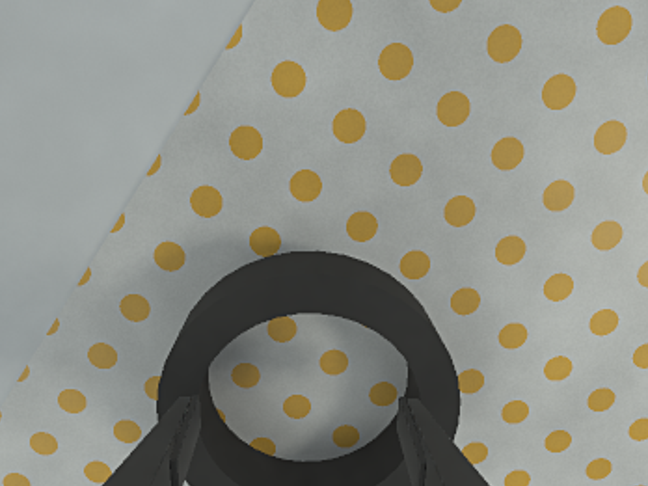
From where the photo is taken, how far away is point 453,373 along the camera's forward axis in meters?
0.174

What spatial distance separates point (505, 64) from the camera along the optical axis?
0.171 m

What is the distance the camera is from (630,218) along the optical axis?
0.615 ft

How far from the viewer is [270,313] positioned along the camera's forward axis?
0.543 ft

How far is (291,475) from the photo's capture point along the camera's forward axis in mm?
201

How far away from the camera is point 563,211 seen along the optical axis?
0.609ft

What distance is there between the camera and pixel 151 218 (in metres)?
0.180

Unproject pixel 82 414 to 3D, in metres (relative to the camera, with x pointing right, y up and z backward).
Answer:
(-0.094, -0.066, -0.200)

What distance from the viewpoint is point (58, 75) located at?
0.167 metres

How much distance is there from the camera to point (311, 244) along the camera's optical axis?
18.5 cm
